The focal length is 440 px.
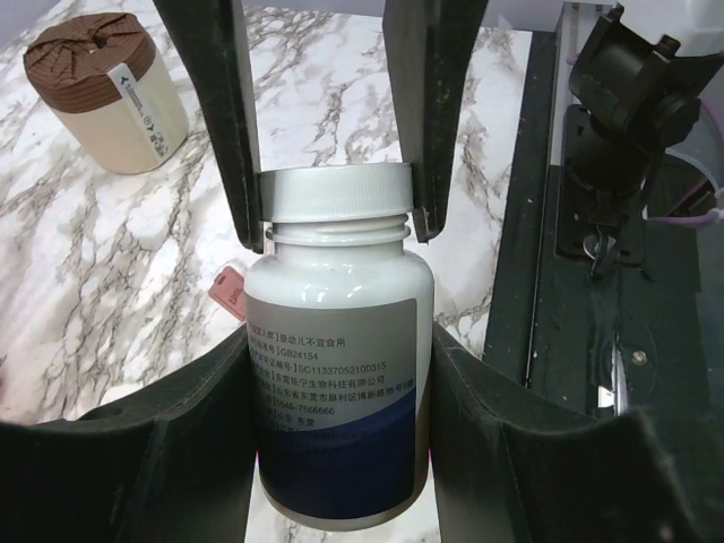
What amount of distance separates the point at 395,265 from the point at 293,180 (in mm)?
30

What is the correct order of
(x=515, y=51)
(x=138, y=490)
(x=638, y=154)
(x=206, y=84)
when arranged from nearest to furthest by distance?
(x=138, y=490) → (x=206, y=84) → (x=638, y=154) → (x=515, y=51)

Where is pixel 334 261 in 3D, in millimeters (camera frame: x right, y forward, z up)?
(-7, 100, 3)

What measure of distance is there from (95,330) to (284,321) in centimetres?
34.3

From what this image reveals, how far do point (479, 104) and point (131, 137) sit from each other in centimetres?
36.6

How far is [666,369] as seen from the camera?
322mm

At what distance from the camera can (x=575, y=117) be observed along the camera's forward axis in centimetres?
46.2

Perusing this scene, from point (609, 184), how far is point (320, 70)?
1.169 ft

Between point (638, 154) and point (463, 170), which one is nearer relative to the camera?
point (638, 154)

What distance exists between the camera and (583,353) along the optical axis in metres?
0.34

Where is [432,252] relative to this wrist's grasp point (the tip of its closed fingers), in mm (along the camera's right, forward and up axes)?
(66, 243, 40)

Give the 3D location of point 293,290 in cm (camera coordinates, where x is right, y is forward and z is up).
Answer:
(-1.6, 9.8, -0.3)

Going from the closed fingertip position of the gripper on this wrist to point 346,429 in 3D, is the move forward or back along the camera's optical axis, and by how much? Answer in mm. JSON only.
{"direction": "back", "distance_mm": 46}

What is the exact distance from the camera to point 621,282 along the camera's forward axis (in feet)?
1.19

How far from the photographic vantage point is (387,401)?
0.10 metres

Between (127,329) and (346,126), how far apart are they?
0.984 ft

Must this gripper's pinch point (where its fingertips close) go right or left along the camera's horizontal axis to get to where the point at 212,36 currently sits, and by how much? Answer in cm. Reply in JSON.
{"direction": "left", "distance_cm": 2.1}

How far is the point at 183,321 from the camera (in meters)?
0.37

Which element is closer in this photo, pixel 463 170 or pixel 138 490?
pixel 138 490

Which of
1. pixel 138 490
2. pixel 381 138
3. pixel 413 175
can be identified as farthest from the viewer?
pixel 381 138

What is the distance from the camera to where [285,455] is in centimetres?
10.8

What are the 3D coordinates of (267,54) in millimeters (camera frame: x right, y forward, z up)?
(-126, 568, 287)

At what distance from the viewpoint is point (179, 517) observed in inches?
3.00

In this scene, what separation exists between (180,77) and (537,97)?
1.426ft

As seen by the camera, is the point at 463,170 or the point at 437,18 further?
the point at 463,170

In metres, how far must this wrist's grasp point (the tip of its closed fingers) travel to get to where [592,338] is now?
0.27

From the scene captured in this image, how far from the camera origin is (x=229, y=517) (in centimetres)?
10.2
